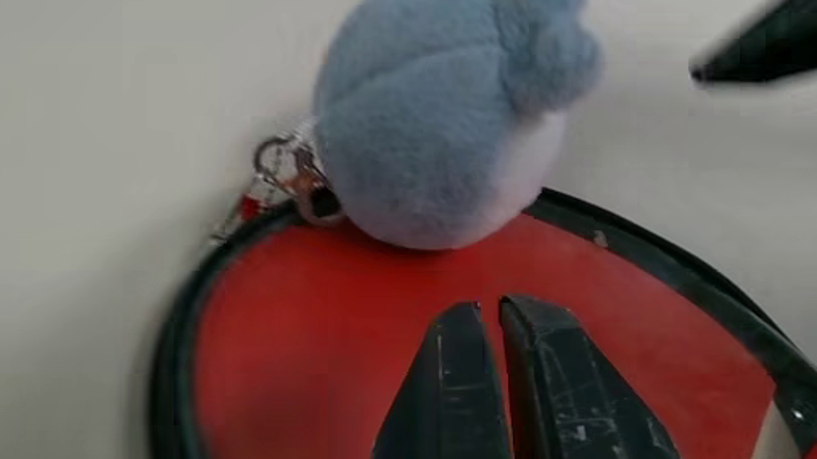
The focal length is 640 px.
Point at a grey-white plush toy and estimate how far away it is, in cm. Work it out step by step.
Pixel: (451, 76)
Edge pixels: (315, 121), (592, 85)
Apparent size = sqrt((592 - 315)^2 + (121 - 85)^2) = 279 px
Real size: about 7.4 cm
Depth = focal length * real size / apparent size = 640 * 7.4 / 279 = 17.0 cm
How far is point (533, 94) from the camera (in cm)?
15.0
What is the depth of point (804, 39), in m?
0.14
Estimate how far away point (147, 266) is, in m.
0.19
